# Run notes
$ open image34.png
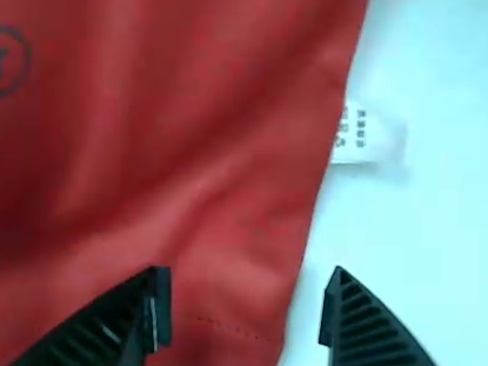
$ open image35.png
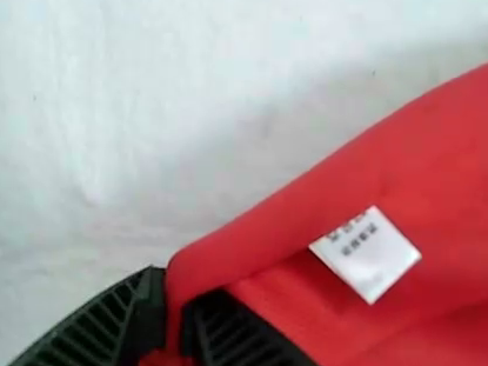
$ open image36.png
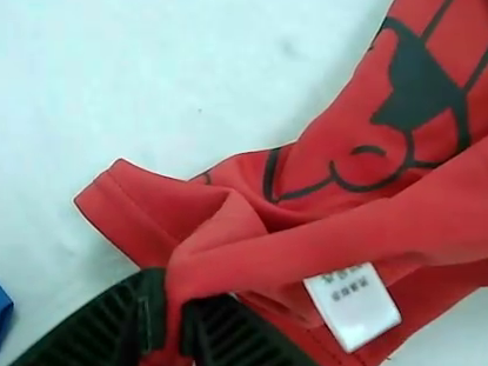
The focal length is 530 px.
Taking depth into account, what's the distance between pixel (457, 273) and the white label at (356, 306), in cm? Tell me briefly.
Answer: Around 4.5 centimeters, point to point.
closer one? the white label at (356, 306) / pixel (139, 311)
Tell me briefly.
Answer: Pixel (139, 311), I think.
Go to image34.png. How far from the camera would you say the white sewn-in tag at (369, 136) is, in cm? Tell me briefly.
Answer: Somewhere near 12.4 centimeters.
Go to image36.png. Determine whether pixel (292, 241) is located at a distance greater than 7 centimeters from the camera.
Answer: Yes.
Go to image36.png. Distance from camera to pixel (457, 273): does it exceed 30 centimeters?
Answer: No.
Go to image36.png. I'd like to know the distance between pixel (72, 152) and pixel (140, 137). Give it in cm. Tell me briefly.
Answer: Around 3.5 centimeters, point to point.
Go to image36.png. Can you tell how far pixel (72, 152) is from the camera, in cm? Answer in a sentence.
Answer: It's about 24.0 centimeters away.
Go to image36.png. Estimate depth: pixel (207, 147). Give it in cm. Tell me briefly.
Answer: Depth: 22.2 centimeters.
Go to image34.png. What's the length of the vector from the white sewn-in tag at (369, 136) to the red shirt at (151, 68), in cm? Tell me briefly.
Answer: 5.1 centimeters or so.
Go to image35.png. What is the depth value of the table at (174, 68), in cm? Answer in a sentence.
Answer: I'd say 15.0 centimeters.
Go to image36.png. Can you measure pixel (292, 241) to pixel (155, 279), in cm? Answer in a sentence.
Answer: The distance is about 3.7 centimeters.
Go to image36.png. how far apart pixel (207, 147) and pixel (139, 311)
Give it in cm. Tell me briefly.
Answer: 11.2 centimeters or so.
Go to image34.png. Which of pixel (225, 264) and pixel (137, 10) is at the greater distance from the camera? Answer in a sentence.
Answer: Pixel (225, 264) is more distant.
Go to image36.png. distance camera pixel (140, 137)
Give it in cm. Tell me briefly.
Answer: Roughly 23.1 centimeters.
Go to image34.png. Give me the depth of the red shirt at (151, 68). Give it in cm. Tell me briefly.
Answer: Around 11.1 centimeters.
